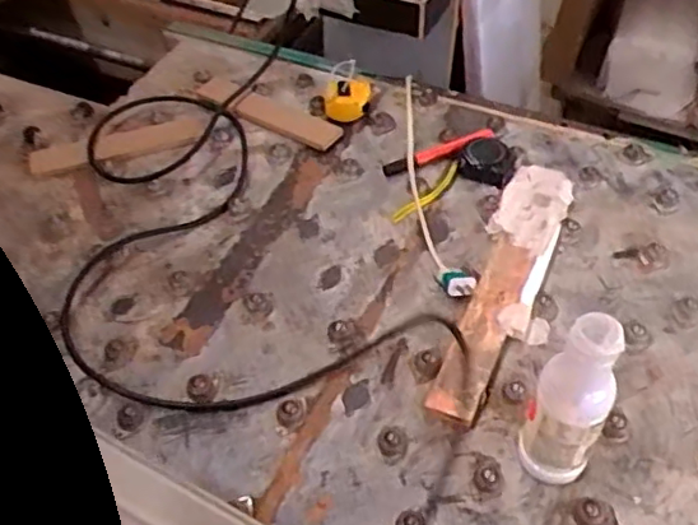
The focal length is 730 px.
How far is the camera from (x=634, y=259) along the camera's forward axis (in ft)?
2.67

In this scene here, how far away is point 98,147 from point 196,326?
339mm

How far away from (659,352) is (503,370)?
0.16 metres

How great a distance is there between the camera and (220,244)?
858 mm

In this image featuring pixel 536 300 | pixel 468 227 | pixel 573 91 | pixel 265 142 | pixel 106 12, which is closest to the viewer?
pixel 536 300

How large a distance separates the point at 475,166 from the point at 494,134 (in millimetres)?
80

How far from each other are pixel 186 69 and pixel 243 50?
0.10 metres

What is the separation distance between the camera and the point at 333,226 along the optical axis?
0.87 metres

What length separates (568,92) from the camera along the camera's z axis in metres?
1.86

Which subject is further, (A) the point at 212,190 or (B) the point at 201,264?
(A) the point at 212,190

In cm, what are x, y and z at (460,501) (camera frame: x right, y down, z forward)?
(9.8, 21.1, 64.1)

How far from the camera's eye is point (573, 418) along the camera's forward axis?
0.58m

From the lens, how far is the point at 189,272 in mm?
822

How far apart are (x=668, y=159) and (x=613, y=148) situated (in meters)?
0.07

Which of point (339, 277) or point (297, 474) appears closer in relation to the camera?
point (297, 474)

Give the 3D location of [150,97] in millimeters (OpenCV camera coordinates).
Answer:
(-281, -234, 1032)

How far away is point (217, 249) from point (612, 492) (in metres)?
0.49

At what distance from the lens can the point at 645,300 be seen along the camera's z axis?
78.0 centimetres

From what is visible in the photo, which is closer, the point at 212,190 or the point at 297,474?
the point at 297,474

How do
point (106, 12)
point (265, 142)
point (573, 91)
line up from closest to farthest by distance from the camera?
1. point (265, 142)
2. point (573, 91)
3. point (106, 12)

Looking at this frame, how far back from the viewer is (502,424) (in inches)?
27.33

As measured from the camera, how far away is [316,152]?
0.96 metres

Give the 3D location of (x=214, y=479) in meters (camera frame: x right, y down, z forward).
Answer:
(-0.123, 0.199, 0.665)
